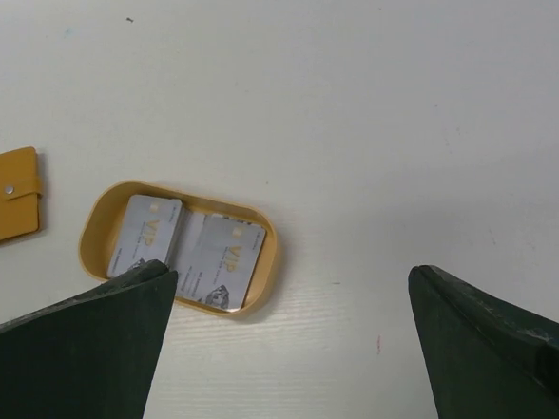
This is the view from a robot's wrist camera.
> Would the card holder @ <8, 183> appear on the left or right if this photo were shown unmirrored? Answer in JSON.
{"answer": "left"}
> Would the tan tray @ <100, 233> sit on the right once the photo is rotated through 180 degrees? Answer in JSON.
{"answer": "yes"}
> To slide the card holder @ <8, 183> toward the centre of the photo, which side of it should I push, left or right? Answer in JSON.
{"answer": "left"}
